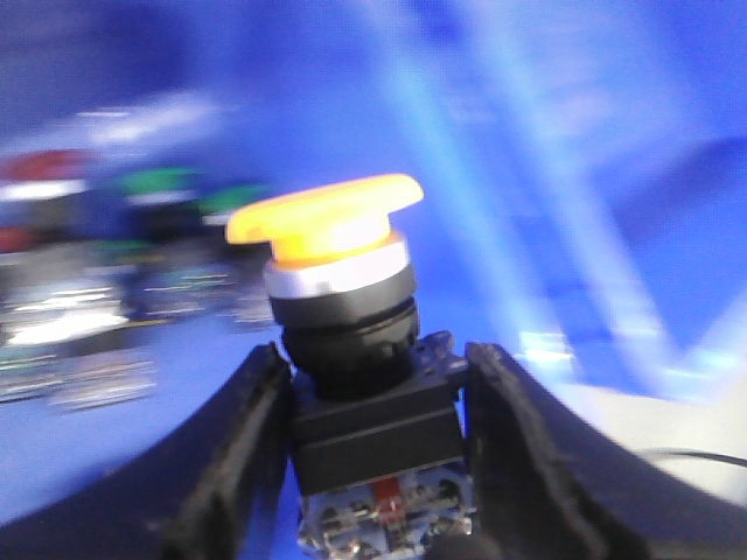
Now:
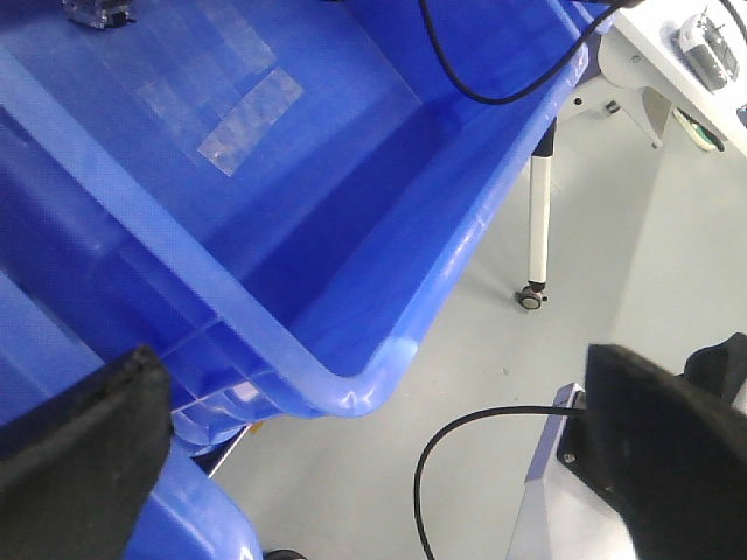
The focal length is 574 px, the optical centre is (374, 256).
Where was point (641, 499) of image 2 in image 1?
on the gripper
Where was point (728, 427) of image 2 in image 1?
on the gripper
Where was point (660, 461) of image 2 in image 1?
on the gripper
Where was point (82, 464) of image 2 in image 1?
on the gripper
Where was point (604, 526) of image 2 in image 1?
out of view
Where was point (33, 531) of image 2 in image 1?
on the gripper
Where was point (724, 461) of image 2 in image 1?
on the gripper
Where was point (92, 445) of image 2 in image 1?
on the gripper
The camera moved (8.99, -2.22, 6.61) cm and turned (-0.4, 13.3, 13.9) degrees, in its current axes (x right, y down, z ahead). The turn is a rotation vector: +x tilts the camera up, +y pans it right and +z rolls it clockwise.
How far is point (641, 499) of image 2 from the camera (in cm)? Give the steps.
Same point in image 1: it moves with the camera, so can't triangulate
Depth ≈ 9.8 cm
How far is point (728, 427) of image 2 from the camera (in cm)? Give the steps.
Same point in image 1: it moves with the camera, so can't triangulate
Depth ≈ 8.0 cm
